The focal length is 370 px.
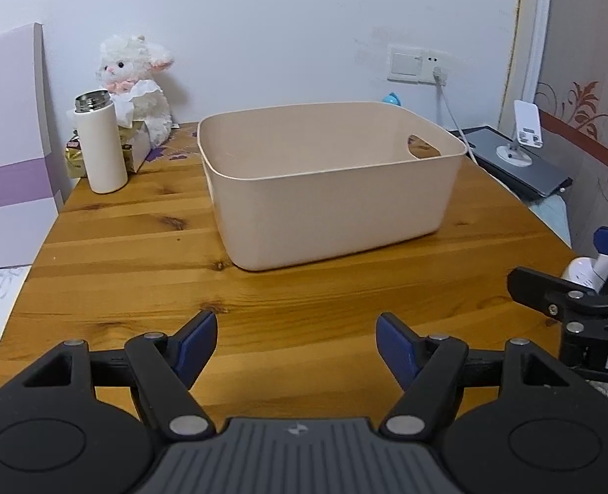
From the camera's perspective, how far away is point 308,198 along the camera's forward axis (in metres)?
0.327

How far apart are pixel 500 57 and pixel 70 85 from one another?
1064 mm

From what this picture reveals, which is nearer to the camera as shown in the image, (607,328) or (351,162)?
(607,328)

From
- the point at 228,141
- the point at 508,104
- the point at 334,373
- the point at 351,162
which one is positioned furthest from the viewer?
the point at 508,104

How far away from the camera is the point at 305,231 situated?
0.353 meters

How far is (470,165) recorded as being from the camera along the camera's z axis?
2.054 ft

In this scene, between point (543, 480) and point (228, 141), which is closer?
point (543, 480)

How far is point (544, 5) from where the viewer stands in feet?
2.176

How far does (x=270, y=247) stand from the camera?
1.161 ft

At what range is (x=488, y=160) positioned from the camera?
73.9 centimetres

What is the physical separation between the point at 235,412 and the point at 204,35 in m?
0.688

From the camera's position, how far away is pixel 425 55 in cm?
76.3

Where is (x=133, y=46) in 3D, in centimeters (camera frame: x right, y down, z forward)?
(-30.9, -35.9, 54.3)

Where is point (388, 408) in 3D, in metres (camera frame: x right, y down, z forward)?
(0.066, 0.126, 0.262)

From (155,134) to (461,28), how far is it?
752 mm

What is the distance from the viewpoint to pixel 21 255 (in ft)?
2.239

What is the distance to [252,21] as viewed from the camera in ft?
2.110

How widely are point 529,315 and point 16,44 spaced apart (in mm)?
956

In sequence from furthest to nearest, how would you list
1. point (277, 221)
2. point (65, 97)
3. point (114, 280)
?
point (65, 97)
point (114, 280)
point (277, 221)

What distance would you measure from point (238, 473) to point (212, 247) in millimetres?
377

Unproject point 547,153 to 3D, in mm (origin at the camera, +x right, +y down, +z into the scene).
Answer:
(671, -248, 830)

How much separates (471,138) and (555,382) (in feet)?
2.905

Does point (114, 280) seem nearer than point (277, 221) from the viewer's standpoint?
No
